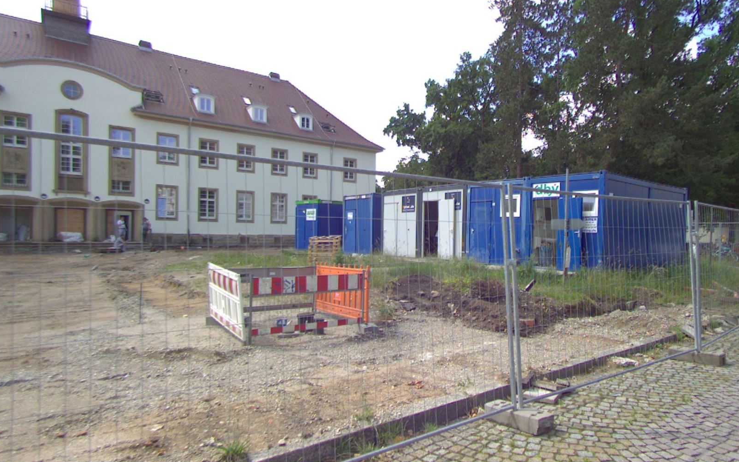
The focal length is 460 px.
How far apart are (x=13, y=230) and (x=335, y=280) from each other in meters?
33.3

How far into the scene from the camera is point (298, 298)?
11.3 metres

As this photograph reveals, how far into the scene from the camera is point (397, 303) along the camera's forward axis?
995cm

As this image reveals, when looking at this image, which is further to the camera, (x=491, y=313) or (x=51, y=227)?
(x=51, y=227)

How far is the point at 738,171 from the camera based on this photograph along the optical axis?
38.5 m

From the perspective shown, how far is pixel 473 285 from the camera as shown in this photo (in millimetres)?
10411

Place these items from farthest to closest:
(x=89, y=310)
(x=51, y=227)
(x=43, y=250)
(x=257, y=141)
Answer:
(x=257, y=141), (x=51, y=227), (x=43, y=250), (x=89, y=310)

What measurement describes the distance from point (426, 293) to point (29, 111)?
103 ft

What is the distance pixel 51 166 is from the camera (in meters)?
30.9

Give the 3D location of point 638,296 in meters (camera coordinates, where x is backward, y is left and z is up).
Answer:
(-10.55, -6.36, -1.48)

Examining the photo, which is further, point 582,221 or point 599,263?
point 599,263

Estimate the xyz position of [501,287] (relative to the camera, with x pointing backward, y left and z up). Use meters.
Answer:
(-10.26, -3.00, -1.23)

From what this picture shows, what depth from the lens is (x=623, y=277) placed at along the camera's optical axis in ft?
37.0

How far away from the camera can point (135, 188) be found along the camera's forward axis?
111 feet

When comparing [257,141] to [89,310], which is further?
[257,141]

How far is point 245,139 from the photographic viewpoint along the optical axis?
126ft

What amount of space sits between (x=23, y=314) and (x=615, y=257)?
1452cm

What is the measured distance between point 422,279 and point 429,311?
2.16 meters

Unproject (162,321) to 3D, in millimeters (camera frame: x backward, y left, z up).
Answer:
(-9027, 3983, -1681)

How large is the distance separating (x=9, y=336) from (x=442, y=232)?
491 inches

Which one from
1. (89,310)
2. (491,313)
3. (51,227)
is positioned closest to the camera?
(491,313)

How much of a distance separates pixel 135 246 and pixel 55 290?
19575 millimetres

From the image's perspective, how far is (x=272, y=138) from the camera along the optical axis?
130ft
